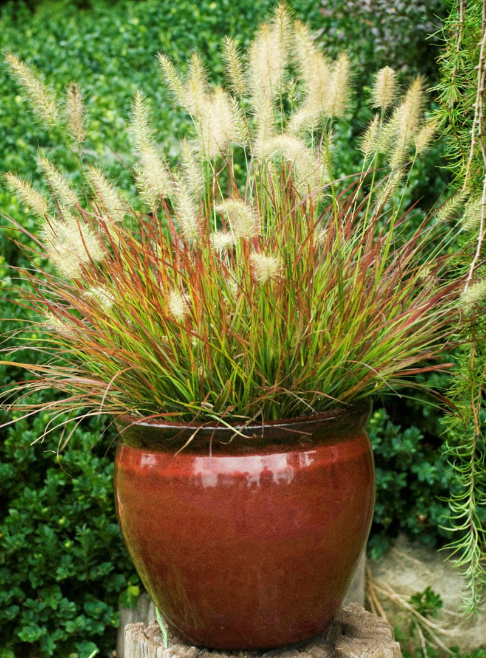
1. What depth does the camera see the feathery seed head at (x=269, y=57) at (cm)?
It's about 148.9 cm away.
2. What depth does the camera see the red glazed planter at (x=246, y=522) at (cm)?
It's about 138.8 cm away.
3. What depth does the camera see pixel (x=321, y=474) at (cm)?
It's about 141.5 cm away.
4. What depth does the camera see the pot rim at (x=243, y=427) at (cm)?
It's about 138.8 cm away.
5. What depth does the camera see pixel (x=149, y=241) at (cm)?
It's about 154.8 cm away.
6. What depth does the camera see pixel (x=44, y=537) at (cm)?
It's about 192.2 cm away.
